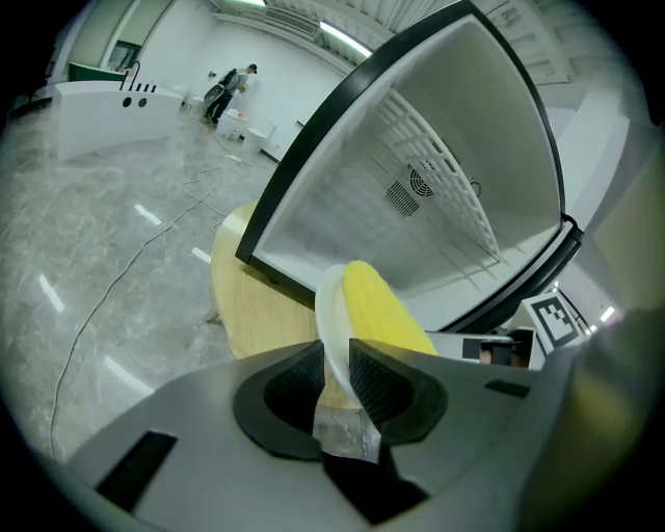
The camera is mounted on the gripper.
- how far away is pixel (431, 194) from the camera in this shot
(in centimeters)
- Roughly 32.1 centimeters
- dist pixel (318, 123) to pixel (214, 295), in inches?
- Roughly 8.9 inches
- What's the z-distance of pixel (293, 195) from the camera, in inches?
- Roughly 6.2 inches
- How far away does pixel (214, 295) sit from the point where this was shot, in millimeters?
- Roughly 173 millimeters
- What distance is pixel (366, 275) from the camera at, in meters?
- Roughly 0.145 meters
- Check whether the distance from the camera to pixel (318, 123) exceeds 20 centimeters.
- No
